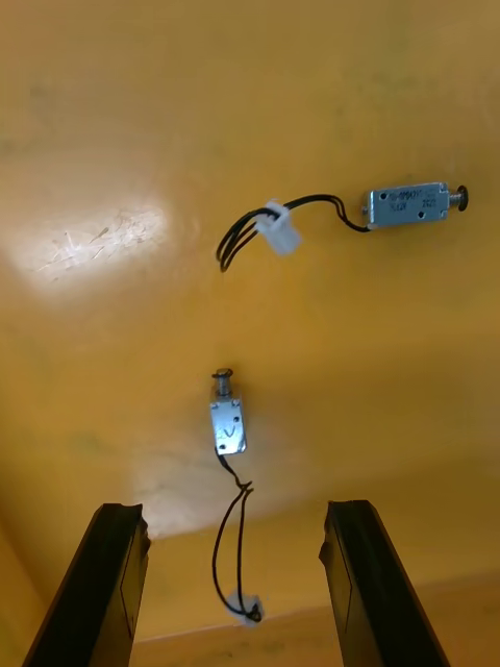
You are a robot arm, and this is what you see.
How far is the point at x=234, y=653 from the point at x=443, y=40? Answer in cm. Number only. 22.6
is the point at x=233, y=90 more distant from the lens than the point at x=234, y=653 no
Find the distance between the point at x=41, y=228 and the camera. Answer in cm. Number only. 12.8
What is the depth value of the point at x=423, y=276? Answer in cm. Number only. 12.8
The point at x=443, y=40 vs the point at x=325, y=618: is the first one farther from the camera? no
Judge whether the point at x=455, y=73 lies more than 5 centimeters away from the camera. yes
